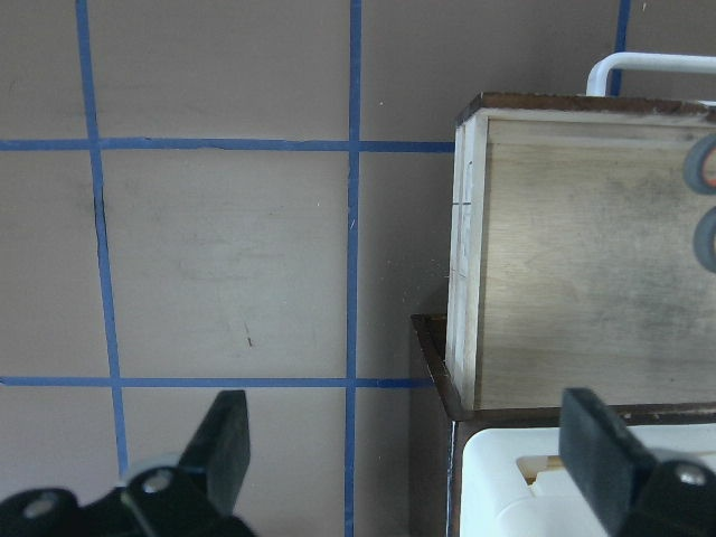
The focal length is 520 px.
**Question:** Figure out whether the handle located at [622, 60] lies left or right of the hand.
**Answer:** Right!

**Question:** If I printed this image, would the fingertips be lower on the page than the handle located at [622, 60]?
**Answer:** Yes.

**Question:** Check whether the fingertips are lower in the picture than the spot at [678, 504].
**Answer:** No.

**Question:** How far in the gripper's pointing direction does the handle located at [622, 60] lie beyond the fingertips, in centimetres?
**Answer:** About 21 centimetres, forward only.

